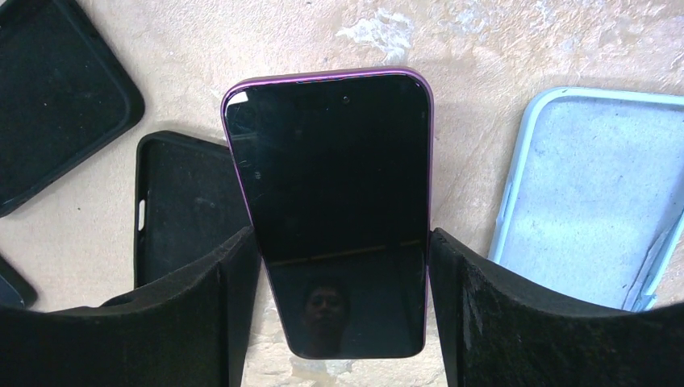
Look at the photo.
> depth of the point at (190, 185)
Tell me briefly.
Roughly 19.5 cm from the viewpoint.
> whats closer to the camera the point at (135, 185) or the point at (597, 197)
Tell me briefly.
The point at (597, 197).
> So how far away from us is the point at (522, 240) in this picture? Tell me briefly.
Close to 17.8 cm.
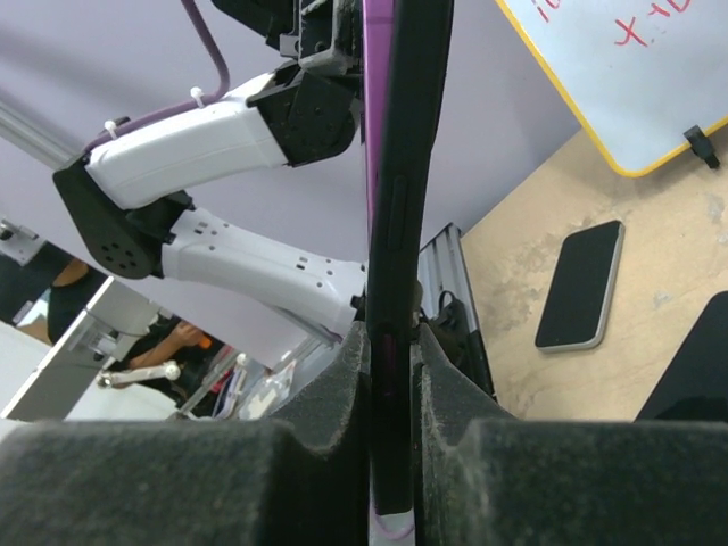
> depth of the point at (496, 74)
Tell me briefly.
Roughly 65.9 cm from the viewpoint.
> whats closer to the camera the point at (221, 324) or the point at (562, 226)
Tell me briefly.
The point at (562, 226).
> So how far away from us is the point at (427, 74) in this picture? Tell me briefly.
Close to 8.2 cm.
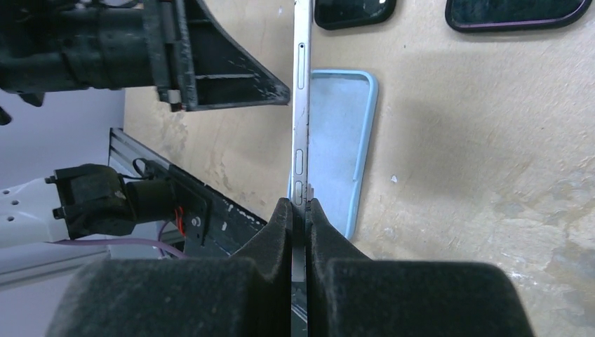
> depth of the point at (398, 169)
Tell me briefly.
Roughly 24.3 cm from the viewpoint.
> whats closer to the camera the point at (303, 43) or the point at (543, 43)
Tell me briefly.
The point at (303, 43).
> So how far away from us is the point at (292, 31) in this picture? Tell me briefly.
Close to 30.5 cm.
